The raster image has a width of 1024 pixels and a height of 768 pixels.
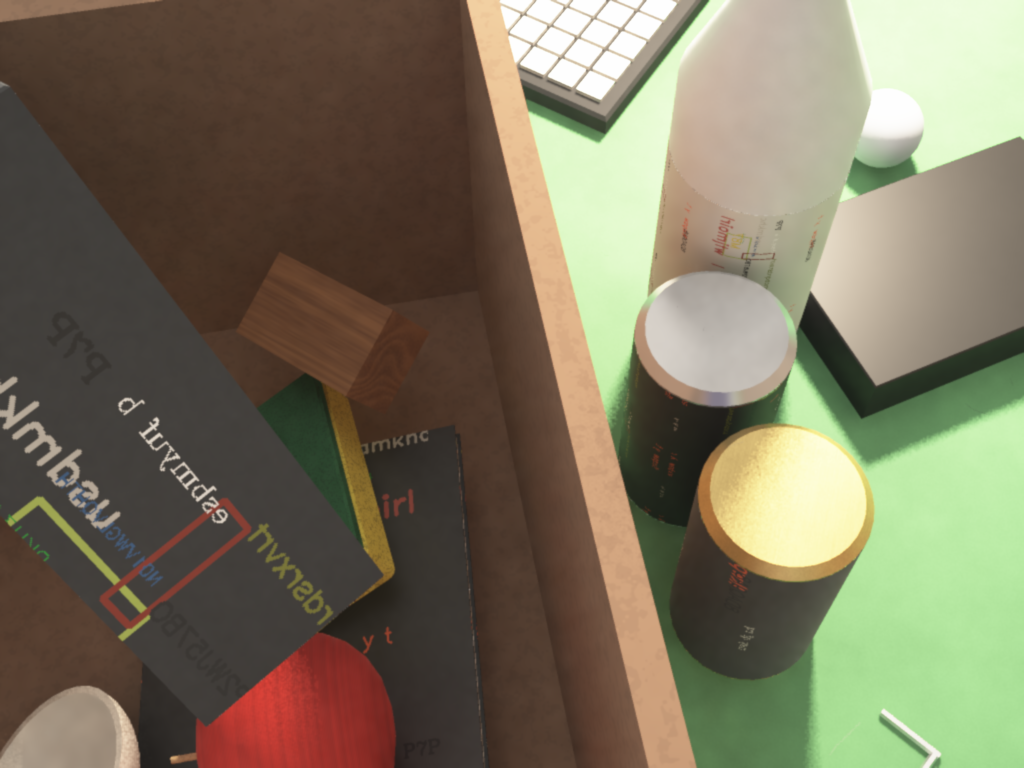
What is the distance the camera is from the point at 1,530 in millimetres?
595

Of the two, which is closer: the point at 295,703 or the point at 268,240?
the point at 295,703

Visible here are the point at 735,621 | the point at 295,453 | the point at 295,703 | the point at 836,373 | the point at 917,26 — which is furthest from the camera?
the point at 917,26

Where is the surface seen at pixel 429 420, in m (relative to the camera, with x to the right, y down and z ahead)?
(-0.041, 0.018, 0.623)

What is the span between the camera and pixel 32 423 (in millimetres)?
295

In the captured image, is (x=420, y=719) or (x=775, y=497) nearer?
(x=775, y=497)

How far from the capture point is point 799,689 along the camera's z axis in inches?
21.79

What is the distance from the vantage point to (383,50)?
1.674 ft

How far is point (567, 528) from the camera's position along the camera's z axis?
16.46 inches

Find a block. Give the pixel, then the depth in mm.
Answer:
(333, 333), 534 mm

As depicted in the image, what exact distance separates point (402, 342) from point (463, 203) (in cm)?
9.8

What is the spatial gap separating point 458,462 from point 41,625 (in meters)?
0.20

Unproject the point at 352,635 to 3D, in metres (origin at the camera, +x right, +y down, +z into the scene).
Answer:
(-0.067, 0.106, 0.526)

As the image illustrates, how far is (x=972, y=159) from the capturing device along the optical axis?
0.67 meters

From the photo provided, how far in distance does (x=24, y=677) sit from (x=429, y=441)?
209mm

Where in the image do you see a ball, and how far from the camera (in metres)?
(890, 129), 0.675 metres

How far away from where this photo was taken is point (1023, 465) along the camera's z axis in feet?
2.00

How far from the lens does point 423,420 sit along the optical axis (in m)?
0.62

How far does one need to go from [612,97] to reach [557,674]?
0.34 m
